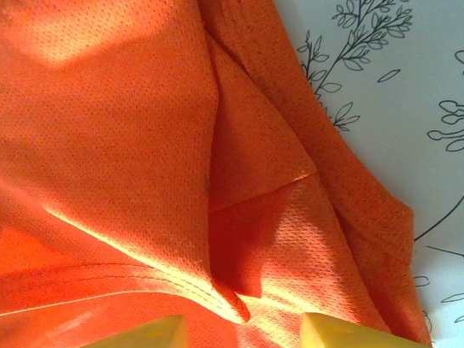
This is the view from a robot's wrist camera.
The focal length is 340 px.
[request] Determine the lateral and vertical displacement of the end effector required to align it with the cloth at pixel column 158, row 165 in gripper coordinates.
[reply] left by 0.026 metres, then up by 0.038 metres
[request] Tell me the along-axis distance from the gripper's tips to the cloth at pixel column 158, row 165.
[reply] 0.030 metres
